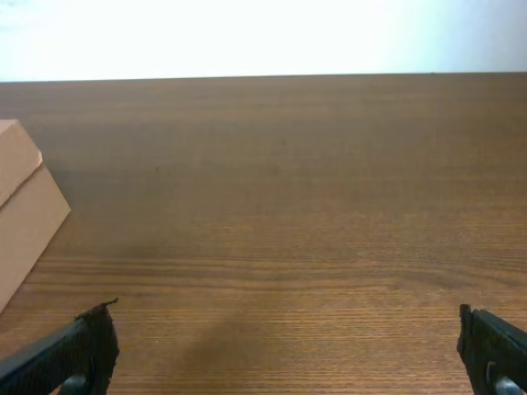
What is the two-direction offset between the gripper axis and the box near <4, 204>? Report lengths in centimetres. left by 21.6 and down by 4.4
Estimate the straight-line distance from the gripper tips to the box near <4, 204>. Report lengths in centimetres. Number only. 27.5
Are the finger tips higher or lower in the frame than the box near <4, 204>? lower
